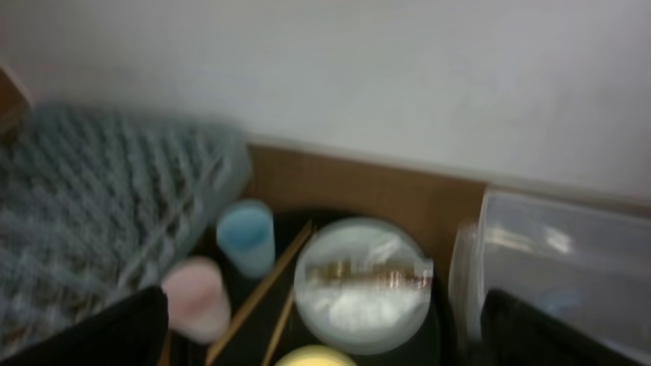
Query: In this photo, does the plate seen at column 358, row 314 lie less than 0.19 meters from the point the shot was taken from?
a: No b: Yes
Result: a
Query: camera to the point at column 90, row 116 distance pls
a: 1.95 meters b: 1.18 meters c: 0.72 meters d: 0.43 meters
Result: c
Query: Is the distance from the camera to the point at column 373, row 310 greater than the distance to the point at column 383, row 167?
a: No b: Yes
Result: a
